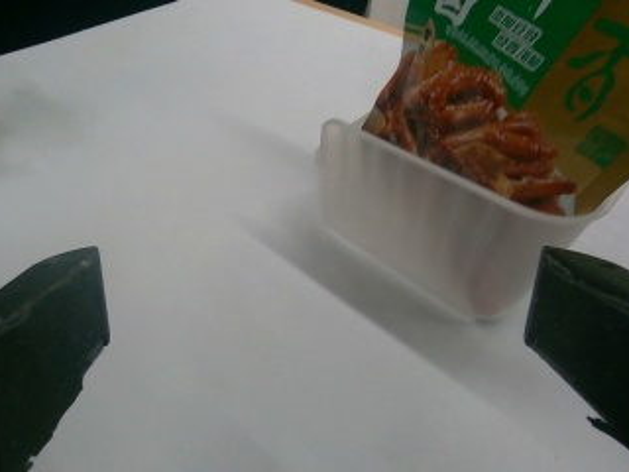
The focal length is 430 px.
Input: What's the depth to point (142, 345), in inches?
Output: 9 in
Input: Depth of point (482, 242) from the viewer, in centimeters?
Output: 20 cm
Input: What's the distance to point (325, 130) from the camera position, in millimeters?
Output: 220 mm
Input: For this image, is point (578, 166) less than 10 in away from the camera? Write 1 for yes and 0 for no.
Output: 1
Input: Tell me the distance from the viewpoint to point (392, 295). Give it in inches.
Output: 10 in
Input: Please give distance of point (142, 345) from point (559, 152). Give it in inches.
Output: 9 in
